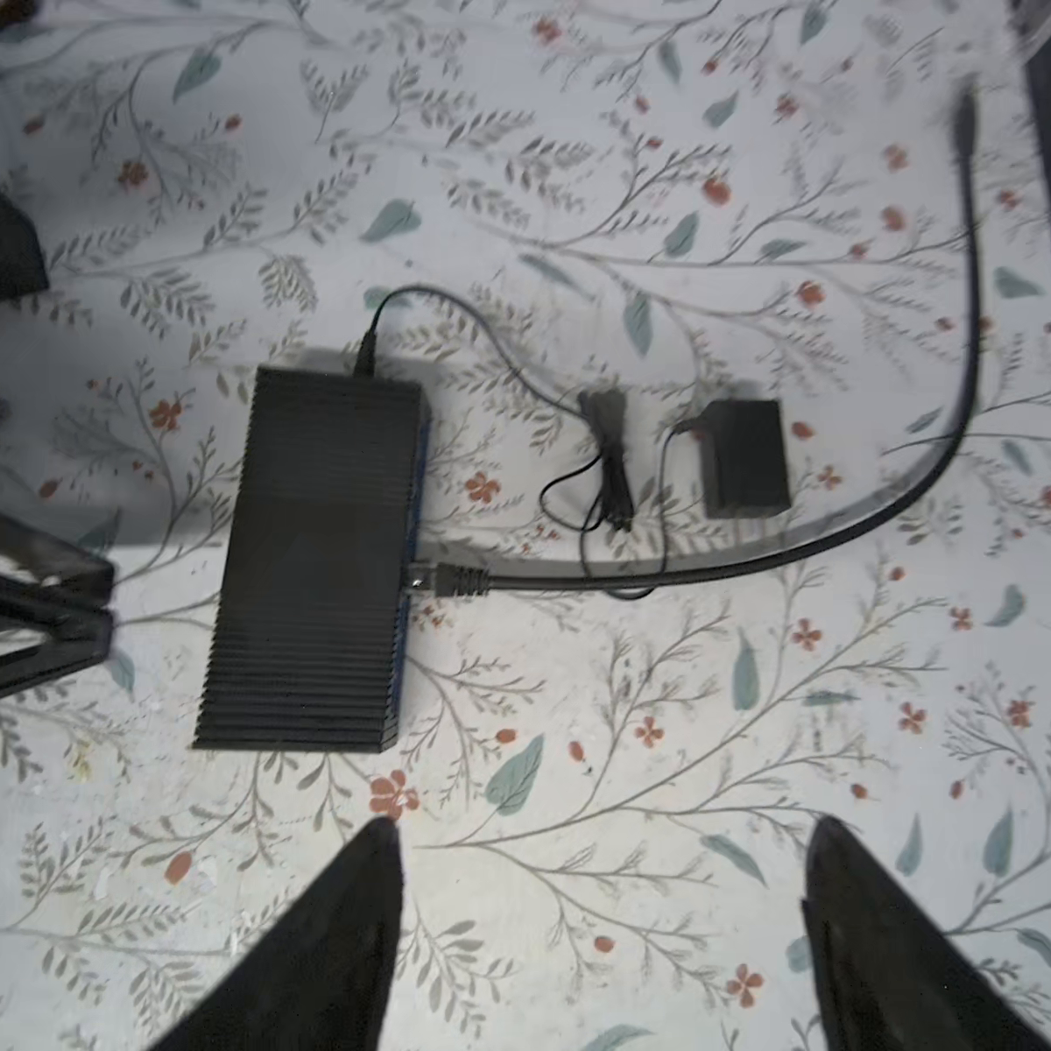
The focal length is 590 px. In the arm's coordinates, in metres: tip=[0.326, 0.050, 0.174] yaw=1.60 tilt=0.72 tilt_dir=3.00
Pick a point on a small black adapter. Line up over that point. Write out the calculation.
Small black adapter: at (744, 465)
Spot straight below the gripper: (545, 737)
Error right in the picture ~ 0.087 m
Error up in the picture ~ 0.109 m
Picture right, in the arm's axes = (cos(yaw), sin(yaw)) = (cos(1.60), sin(1.60)) = (-0.029, 1.000)
Picture up, in the arm's axes = (-sin(yaw), cos(yaw)) = (-1.000, -0.029)
Move = error right * picture right + error up * picture up = 0.087 * (-0.029, 1.000) + 0.109 * (-1.000, -0.029) = (-0.112, 0.084) m
Goal = tip + move = (0.326, 0.050) + (-0.112, 0.084) = (0.214, 0.134) m
Distance to move = sqrt((-0.112)**2 + 0.084**2) = 0.140 m
Lined up already (within 0.02 m)? 0.140 >= 0.02, so no
